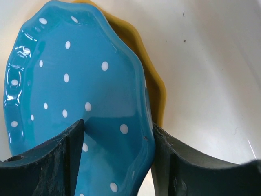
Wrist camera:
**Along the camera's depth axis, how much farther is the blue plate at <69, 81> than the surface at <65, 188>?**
5.5cm, approximately.

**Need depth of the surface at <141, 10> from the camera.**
Roughly 15.0cm from the viewpoint.

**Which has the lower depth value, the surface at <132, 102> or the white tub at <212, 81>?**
The nearer one is the surface at <132, 102>.

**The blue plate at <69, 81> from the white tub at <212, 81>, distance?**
About 11.5cm, straight-line.

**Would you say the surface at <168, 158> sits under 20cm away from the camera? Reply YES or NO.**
YES

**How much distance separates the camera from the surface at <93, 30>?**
I'd say 12.4cm.

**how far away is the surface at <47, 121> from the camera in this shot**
It's 17.2cm away.

